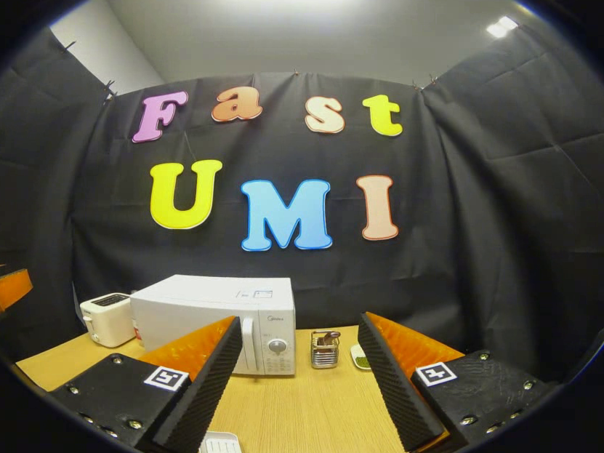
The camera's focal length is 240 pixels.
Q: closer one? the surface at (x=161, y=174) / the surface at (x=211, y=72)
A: the surface at (x=161, y=174)
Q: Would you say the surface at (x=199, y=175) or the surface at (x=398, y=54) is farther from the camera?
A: the surface at (x=398, y=54)
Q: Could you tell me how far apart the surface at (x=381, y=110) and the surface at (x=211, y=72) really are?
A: 206.3 centimetres
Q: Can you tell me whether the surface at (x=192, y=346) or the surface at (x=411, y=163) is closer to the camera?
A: the surface at (x=192, y=346)
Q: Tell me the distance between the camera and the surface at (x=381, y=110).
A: 102.3 centimetres
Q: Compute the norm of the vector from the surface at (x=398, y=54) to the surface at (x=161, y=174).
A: 182.5 centimetres
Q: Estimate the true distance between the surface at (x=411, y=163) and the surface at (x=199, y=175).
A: 94.7 centimetres
